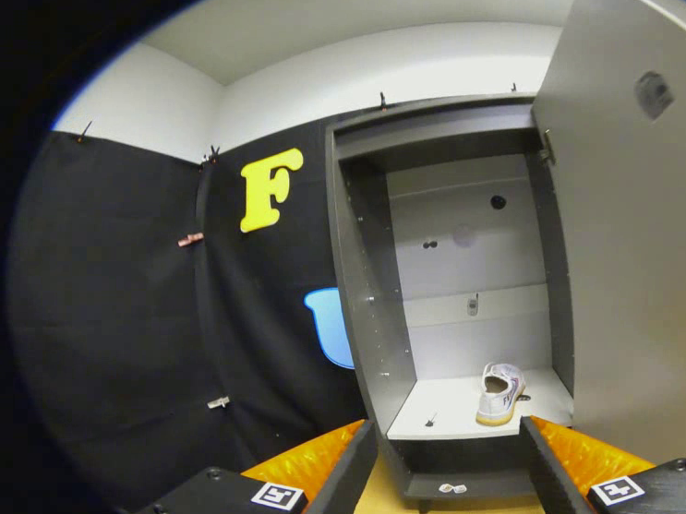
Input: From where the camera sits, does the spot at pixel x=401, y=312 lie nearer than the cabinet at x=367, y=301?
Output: No.
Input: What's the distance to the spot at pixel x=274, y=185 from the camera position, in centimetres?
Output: Roughly 96.2 cm.
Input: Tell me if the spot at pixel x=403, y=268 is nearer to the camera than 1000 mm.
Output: Yes.
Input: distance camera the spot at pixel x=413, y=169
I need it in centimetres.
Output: Looks like 73.7 cm.
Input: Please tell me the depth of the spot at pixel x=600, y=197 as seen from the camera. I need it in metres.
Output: It's about 0.241 m away.
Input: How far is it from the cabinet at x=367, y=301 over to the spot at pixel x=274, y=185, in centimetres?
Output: I get 62.4 cm.
